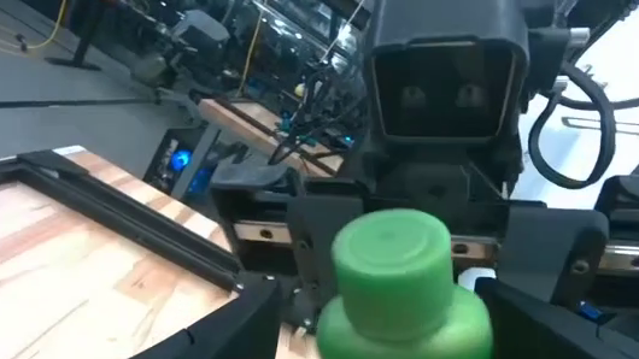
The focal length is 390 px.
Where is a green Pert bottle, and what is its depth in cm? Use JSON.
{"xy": [405, 330], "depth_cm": 7.7}
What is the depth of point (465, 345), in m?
0.079
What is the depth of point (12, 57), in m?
3.128
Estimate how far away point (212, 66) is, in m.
4.021
